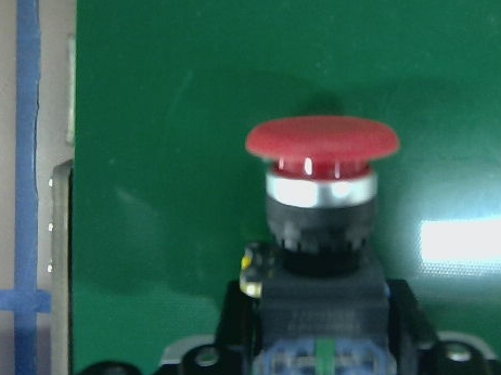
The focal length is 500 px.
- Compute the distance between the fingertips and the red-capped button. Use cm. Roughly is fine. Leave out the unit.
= 6
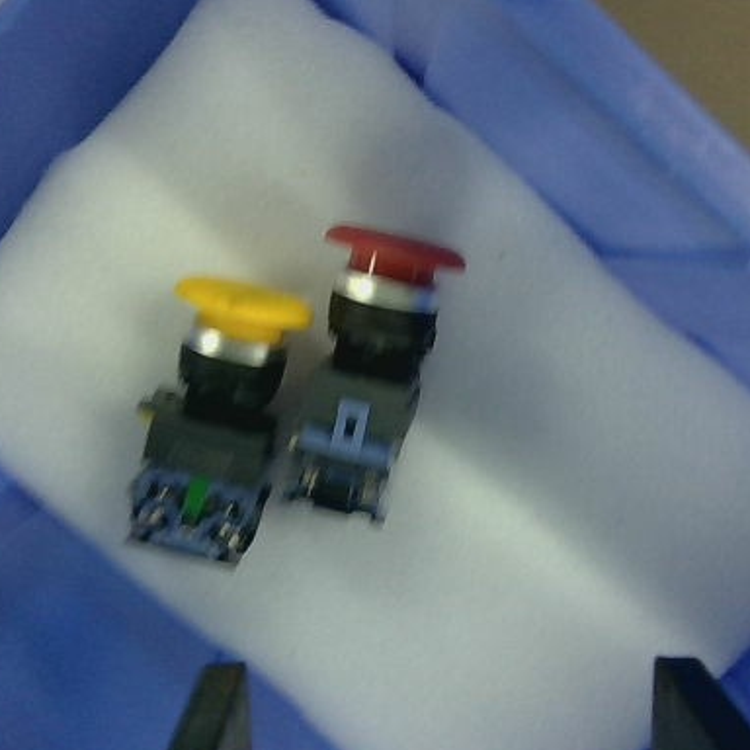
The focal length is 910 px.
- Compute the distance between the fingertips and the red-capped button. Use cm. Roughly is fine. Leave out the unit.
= 12
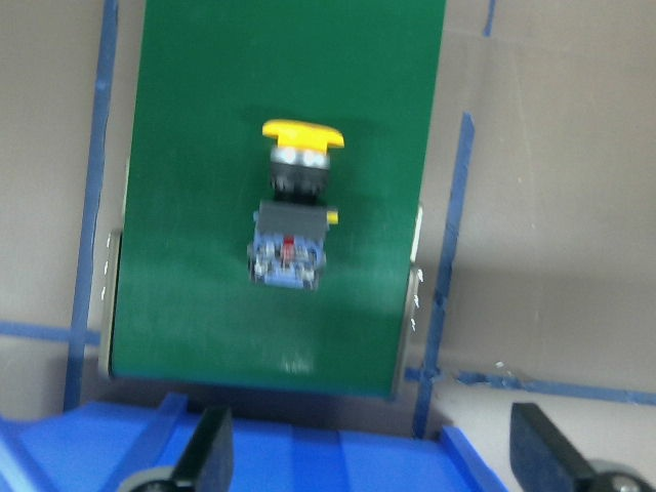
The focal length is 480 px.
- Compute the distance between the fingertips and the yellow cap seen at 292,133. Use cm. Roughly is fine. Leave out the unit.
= 14
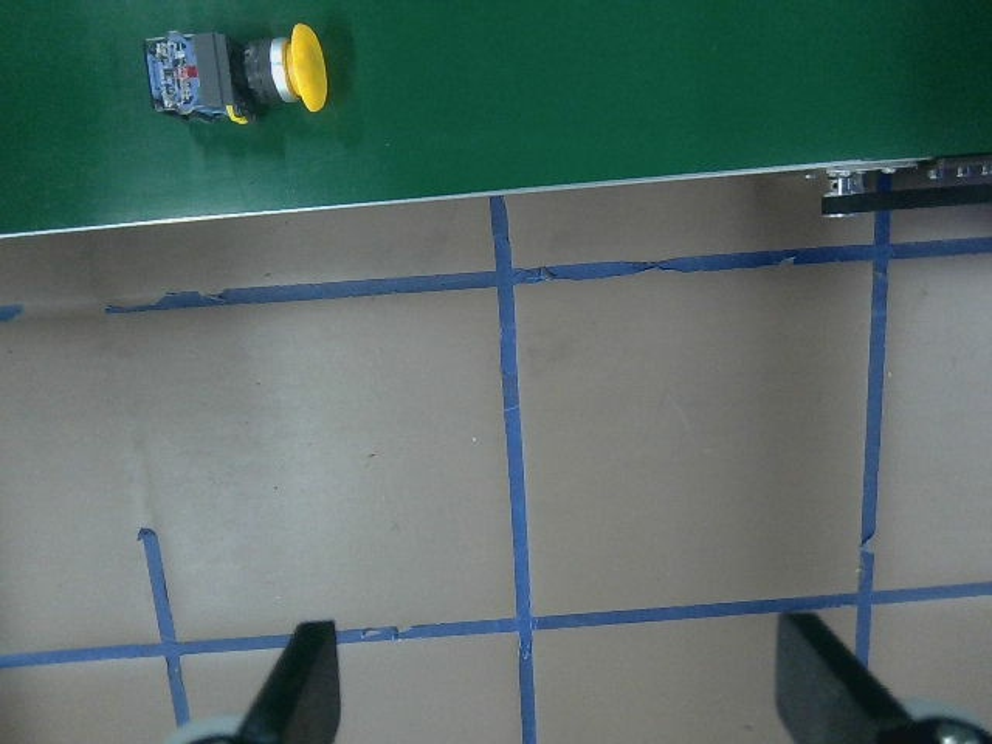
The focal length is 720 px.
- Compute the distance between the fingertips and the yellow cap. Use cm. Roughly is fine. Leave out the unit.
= 29
